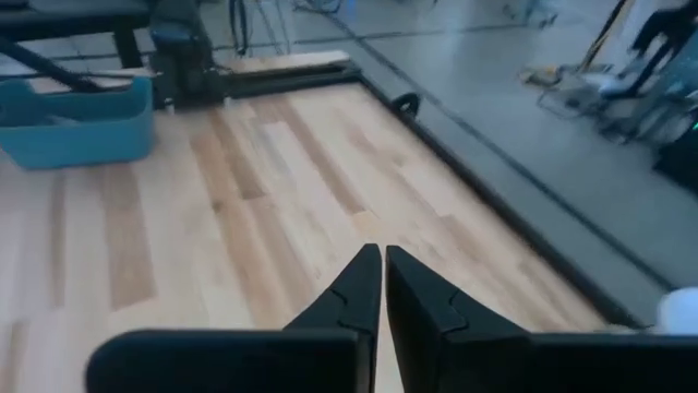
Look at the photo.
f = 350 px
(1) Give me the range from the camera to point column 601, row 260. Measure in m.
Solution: 1.70 m.
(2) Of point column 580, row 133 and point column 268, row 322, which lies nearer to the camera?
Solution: Point column 268, row 322.
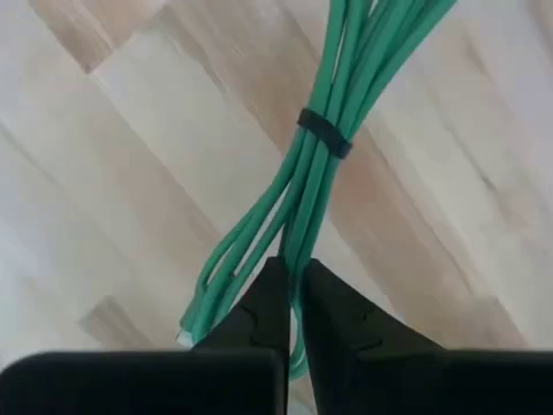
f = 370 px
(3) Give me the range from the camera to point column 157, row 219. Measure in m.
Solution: 0.18 m.
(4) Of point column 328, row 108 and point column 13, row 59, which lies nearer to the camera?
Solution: Point column 328, row 108.
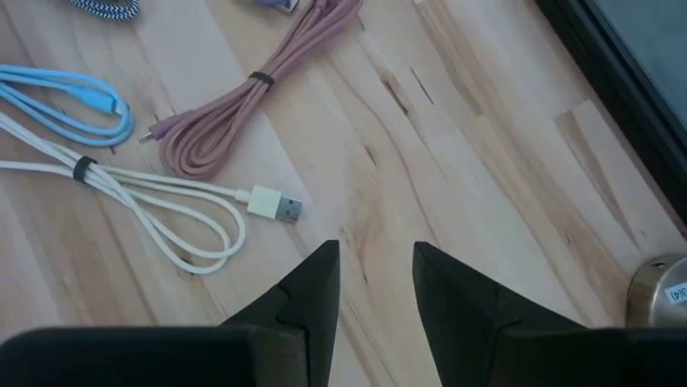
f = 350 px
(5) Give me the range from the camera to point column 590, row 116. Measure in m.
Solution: 0.26 m.
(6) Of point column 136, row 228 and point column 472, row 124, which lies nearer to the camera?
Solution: Point column 136, row 228.
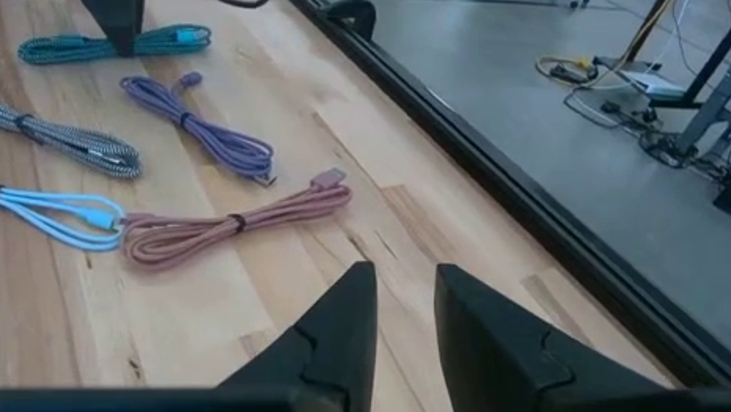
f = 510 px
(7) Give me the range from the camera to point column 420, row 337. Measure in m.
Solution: 0.31 m.
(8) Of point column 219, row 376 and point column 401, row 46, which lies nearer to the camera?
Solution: Point column 219, row 376.
